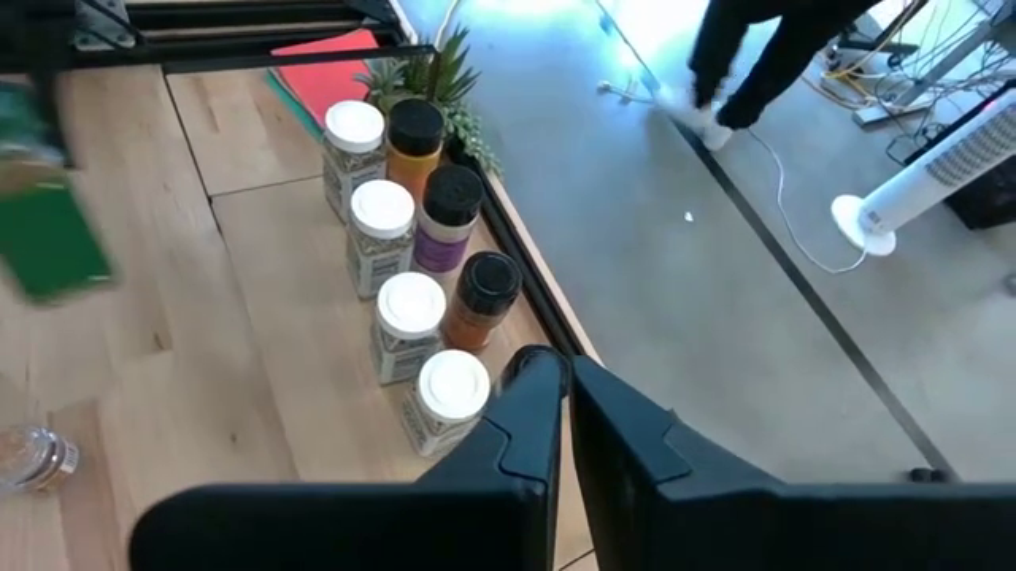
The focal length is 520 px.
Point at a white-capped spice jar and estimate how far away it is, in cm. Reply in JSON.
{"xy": [354, 119], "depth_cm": 40.0}
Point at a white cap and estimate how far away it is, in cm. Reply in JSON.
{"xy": [453, 386], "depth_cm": 31.7}
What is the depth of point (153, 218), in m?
0.473
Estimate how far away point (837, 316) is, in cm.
179.3
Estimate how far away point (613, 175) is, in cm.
184.9
